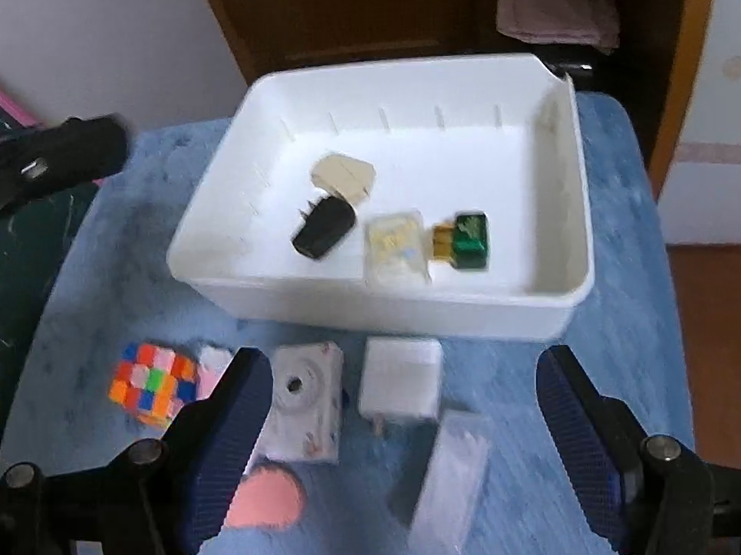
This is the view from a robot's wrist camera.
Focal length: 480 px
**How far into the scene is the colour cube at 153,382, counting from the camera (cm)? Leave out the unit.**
30.6

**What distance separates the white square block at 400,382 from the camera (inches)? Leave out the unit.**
11.8

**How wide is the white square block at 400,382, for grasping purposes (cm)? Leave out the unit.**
5.3

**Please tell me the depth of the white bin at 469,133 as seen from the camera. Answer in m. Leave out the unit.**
0.458

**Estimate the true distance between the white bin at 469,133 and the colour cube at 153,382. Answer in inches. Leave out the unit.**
14.2

